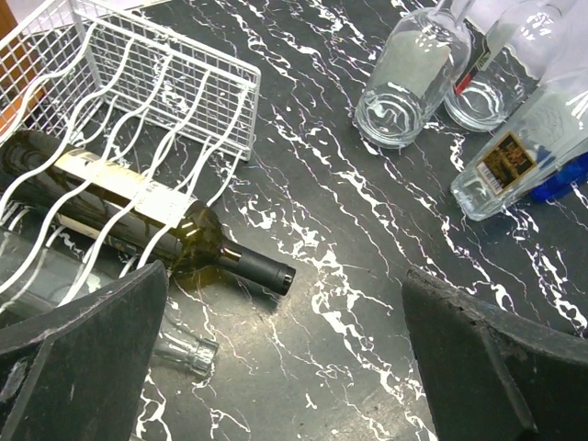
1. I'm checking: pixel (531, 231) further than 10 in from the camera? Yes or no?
Yes.
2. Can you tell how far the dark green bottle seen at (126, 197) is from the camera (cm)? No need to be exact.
35
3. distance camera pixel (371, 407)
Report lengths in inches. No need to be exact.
15
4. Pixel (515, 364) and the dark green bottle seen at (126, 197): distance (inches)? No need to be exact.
13
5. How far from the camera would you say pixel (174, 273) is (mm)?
376
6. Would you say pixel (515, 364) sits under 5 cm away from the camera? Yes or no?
No.
